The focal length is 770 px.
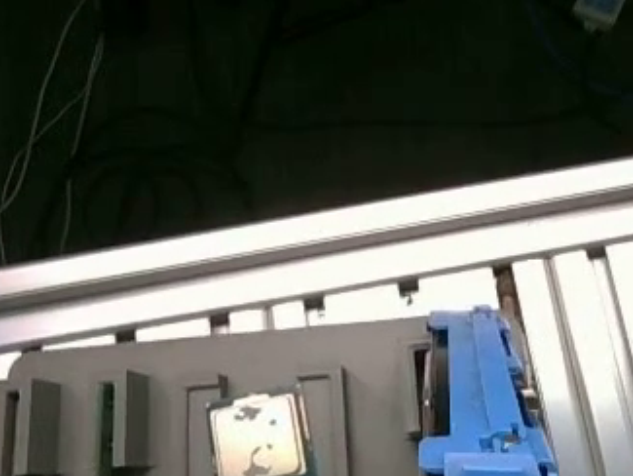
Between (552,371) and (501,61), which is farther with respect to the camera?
(501,61)

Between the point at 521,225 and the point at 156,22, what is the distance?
114.9cm

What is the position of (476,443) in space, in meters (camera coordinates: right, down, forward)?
(0.031, 0.040, 0.148)

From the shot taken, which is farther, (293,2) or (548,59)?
(293,2)

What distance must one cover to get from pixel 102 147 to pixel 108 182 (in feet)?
0.206

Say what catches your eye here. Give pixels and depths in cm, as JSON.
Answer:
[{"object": "processor chip", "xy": [256, 443], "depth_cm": 29.2}, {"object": "disk", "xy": [484, 406], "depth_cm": 16.7}]

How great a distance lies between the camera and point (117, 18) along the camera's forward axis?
1369 mm

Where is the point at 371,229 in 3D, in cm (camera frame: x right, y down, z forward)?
(2.4, -0.4, 32.8)

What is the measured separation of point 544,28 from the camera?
1.219 metres

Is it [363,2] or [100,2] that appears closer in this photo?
[363,2]

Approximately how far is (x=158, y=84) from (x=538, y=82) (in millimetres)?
620

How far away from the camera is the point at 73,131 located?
1.323 metres

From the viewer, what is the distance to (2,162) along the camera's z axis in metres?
1.333

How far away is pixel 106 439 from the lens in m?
0.295

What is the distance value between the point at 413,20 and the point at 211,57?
34.0 centimetres

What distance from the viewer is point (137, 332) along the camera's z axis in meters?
0.335

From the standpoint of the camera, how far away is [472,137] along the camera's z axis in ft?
3.898

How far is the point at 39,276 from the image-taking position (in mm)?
347
